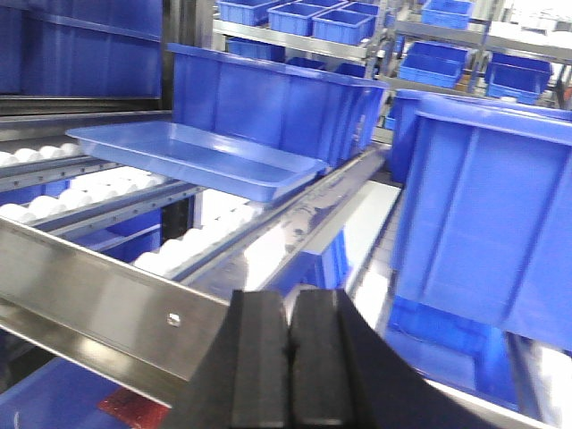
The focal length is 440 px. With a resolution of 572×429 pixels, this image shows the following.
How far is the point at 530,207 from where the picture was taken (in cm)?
31.5

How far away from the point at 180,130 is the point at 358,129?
0.345 meters

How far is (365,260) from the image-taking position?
0.451 metres

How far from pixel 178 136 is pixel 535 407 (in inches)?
26.51

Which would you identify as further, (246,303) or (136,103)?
(136,103)

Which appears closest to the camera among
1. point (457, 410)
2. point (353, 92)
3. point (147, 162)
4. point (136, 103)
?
point (457, 410)

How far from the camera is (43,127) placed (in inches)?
26.56

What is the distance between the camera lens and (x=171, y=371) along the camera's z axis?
12.43 inches

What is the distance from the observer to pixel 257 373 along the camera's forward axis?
0.080 m

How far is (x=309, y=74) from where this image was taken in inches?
28.37

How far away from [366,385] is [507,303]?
1.027 ft

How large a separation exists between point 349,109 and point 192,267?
1.554 ft

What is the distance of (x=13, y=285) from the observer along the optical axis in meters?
0.334

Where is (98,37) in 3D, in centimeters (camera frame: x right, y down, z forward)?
(-38.1, -33.1, 91.0)

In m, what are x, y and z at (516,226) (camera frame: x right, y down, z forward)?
(0.166, 0.019, 0.322)

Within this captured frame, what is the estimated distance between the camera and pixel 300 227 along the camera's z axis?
414 mm

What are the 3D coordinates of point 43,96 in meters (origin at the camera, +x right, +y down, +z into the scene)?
(-0.448, -0.191, 0.827)

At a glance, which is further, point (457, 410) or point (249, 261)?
point (249, 261)

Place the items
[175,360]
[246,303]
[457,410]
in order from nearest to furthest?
[457,410]
[246,303]
[175,360]

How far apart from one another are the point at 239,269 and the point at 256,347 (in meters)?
0.254

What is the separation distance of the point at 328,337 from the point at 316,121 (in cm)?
66.8

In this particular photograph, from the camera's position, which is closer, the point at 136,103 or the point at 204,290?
the point at 204,290

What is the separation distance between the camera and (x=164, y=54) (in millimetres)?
904
